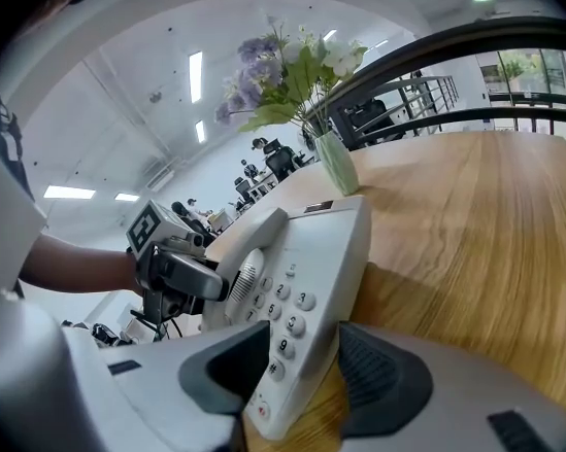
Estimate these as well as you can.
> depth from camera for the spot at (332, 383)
approx. 79 mm
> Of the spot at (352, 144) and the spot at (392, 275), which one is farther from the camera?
the spot at (352, 144)
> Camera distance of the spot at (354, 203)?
approx. 125 mm
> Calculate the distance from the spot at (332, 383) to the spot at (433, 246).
approx. 154 mm
